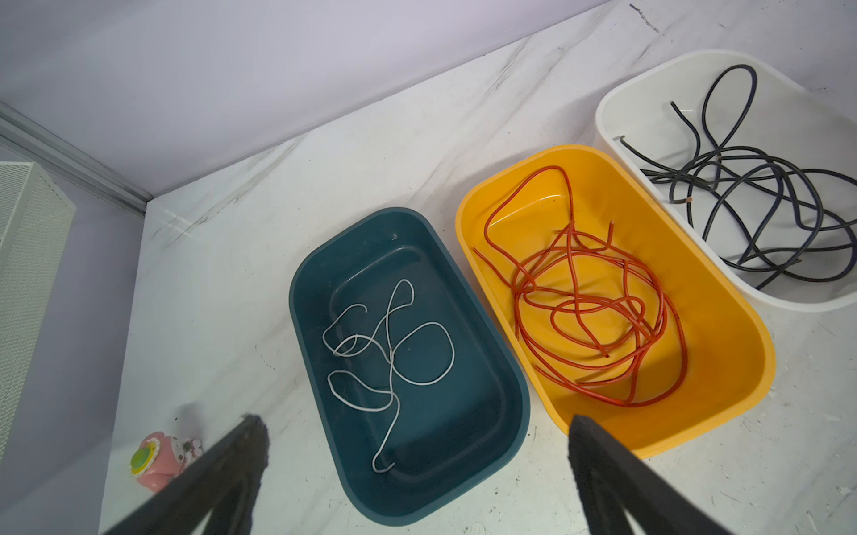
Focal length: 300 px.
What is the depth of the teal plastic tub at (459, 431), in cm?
25.9
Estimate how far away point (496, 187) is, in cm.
31.4
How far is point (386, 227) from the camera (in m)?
0.337
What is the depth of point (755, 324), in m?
0.212
